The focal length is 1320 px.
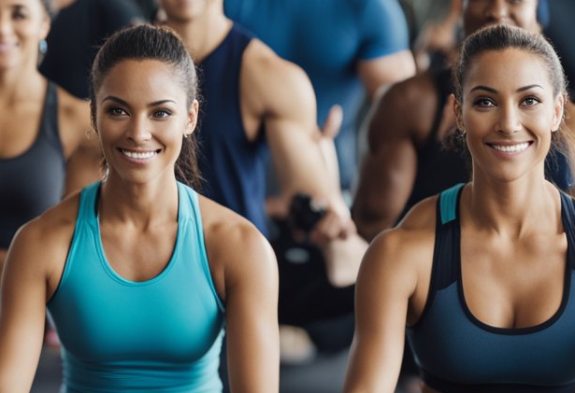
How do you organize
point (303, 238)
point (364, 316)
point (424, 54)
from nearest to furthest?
point (364, 316), point (303, 238), point (424, 54)

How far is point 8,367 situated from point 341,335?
163cm

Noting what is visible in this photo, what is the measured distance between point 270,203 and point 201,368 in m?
1.28

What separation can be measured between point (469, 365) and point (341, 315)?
1.26m

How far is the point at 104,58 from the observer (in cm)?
220

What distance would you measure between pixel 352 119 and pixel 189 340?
7.32 feet

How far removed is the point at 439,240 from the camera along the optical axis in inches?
80.9

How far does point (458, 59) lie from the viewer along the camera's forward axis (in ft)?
7.10

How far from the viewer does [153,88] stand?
7.02ft

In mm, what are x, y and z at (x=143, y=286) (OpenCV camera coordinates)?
(-234, 146, 2137)

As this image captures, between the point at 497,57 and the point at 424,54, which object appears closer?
the point at 497,57

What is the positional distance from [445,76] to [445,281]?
3.39ft

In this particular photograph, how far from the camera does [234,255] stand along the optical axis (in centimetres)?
215

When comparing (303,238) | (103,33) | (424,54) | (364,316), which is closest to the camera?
(364,316)

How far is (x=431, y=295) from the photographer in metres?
2.03

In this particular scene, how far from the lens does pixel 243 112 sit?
10.1 feet

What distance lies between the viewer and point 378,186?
3029mm

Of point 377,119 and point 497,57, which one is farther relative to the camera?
point 377,119

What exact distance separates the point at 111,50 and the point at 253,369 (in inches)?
22.8

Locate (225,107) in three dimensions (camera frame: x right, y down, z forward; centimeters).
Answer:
(-14, -21, 306)

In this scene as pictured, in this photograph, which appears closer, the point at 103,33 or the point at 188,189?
the point at 188,189

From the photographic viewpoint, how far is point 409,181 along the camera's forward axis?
9.87ft

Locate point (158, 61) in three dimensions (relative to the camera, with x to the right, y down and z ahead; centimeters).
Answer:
(-21, -22, 216)
